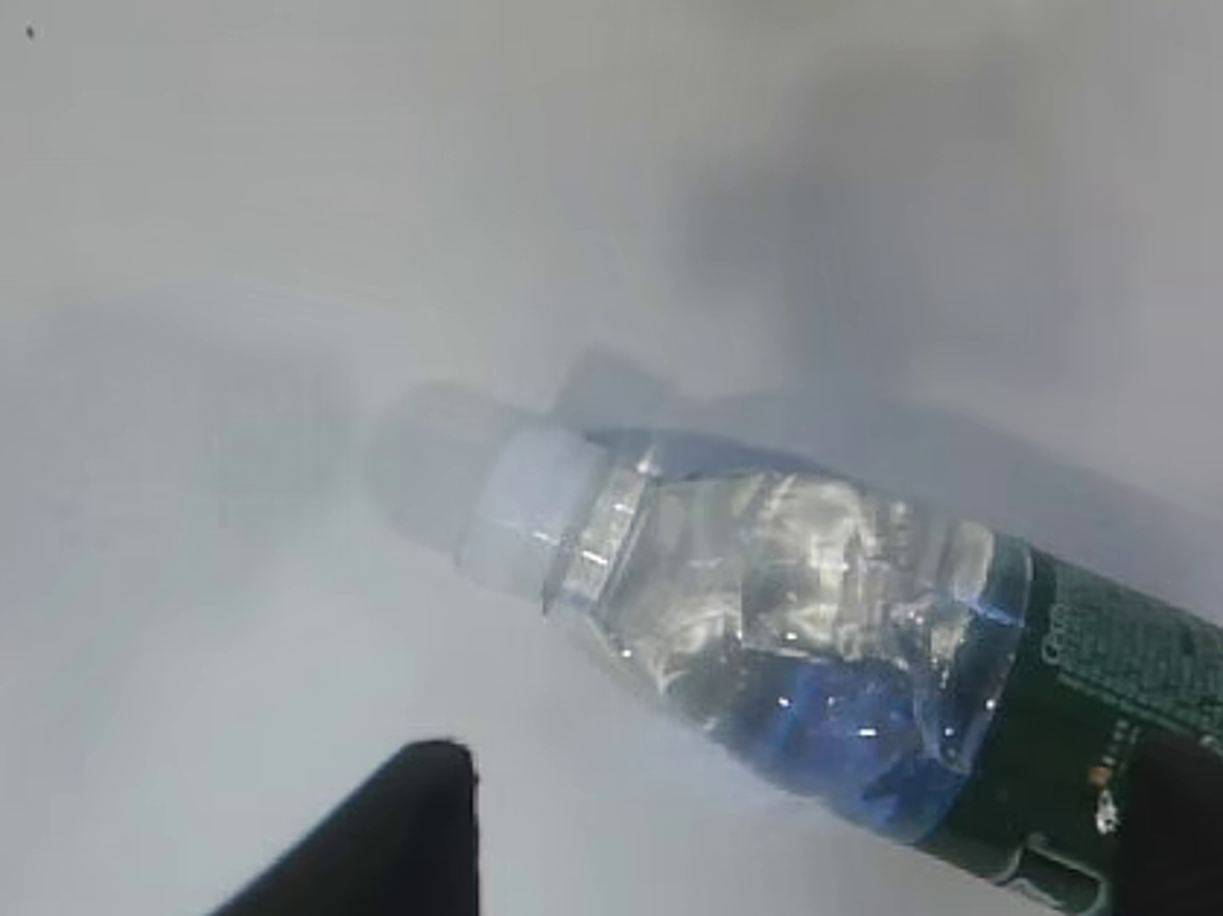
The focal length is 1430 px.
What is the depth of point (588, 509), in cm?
25.4
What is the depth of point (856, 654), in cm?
24.7
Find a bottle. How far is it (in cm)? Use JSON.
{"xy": [932, 678], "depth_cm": 24.5}
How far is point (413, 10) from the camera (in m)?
0.30
